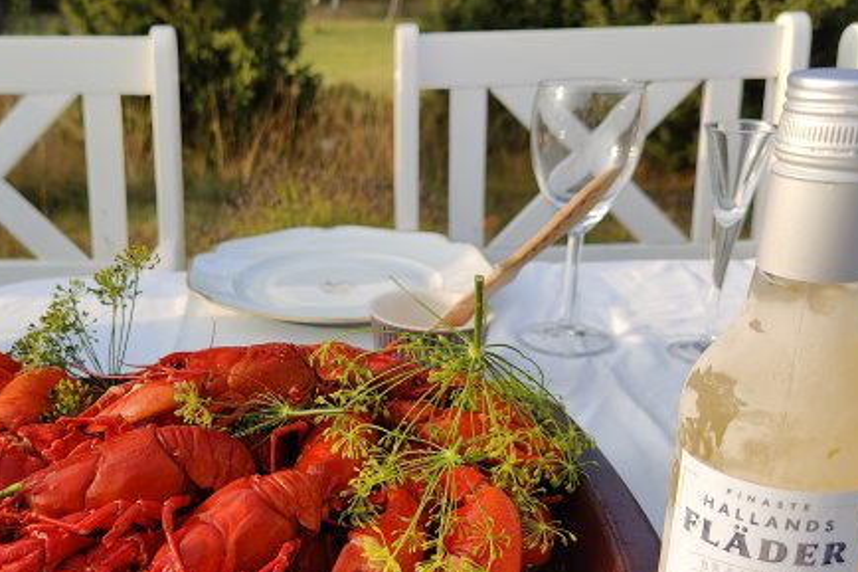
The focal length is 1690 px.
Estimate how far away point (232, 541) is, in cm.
64.9
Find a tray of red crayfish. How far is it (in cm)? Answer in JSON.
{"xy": [169, 547], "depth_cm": 64.7}
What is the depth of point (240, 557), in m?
0.649
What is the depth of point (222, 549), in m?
0.648
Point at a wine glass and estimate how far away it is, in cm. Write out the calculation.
Location: (568, 167)
Endpoints: (562, 355), (594, 80)
Size in the image = √((594 − 562)² + (355 − 80)²) = 277 px
Actual size ≈ 15.3 cm
Distance from the camera = focal length × actual size ÷ size in the image = 1690 × 15.3 ÷ 277 = 93.3 cm
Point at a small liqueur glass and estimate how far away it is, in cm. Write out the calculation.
Location: (728, 206)
Endpoints: (690, 361), (746, 119)
Size in the image = √((746 − 690)² + (361 − 119)²) = 248 px
Actual size ≈ 13.0 cm
Distance from the camera = focal length × actual size ÷ size in the image = 1690 × 13.0 ÷ 248 = 88.6 cm
